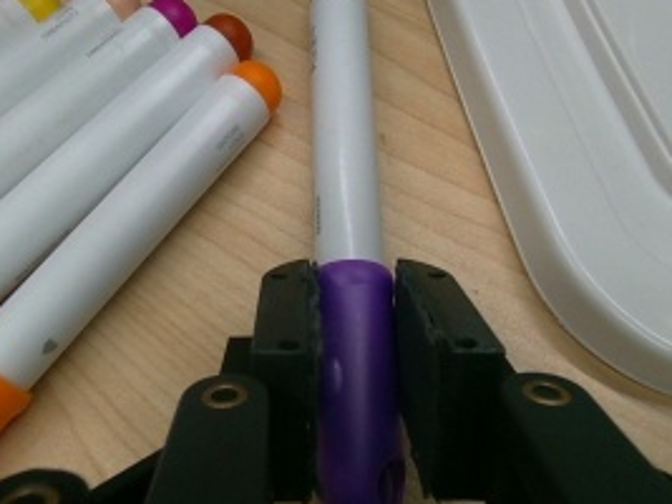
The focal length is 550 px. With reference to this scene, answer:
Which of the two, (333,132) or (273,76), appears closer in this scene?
(333,132)

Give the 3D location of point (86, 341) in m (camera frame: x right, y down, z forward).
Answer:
(-0.053, 0.019, 0.113)

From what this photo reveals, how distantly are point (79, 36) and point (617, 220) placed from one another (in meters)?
0.131

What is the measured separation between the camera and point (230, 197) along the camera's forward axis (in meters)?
0.131

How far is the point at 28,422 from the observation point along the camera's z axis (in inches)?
4.15

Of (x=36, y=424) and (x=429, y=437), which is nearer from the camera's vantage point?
(x=429, y=437)

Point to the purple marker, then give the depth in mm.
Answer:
(346,154), 106 mm

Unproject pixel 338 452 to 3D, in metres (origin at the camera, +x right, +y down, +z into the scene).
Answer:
(0.000, 0.030, 0.080)

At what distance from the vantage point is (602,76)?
0.145 m

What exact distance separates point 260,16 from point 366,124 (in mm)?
65

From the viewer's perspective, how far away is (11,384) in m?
0.099

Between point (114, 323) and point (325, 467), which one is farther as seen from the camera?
point (114, 323)

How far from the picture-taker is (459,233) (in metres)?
0.131

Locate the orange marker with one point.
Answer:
[117, 255]

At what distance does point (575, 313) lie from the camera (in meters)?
0.117

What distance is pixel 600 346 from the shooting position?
11.6 cm

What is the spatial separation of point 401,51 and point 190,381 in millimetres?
104

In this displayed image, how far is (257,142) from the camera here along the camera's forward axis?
0.138 meters

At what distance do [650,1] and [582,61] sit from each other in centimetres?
2.8
